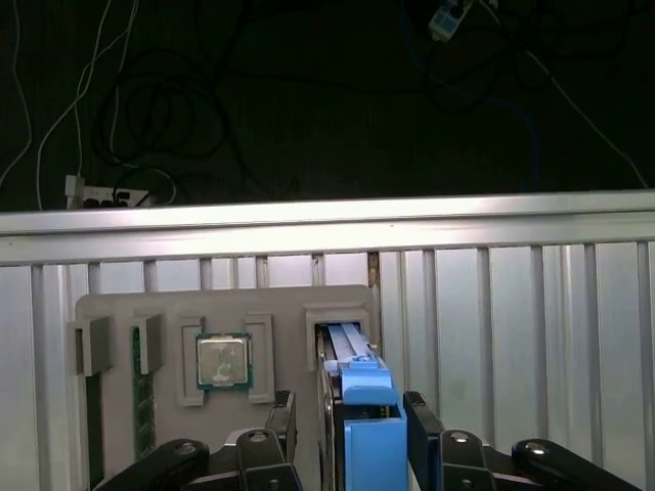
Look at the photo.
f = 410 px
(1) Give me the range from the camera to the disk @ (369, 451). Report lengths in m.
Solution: 0.129 m
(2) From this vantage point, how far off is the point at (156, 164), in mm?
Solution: 1100 mm
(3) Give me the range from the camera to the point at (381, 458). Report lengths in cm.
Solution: 12.9 cm
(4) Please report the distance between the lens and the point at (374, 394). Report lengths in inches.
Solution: 5.2 in
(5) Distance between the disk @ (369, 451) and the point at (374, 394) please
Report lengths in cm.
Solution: 1.8 cm
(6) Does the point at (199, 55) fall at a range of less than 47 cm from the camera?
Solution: No
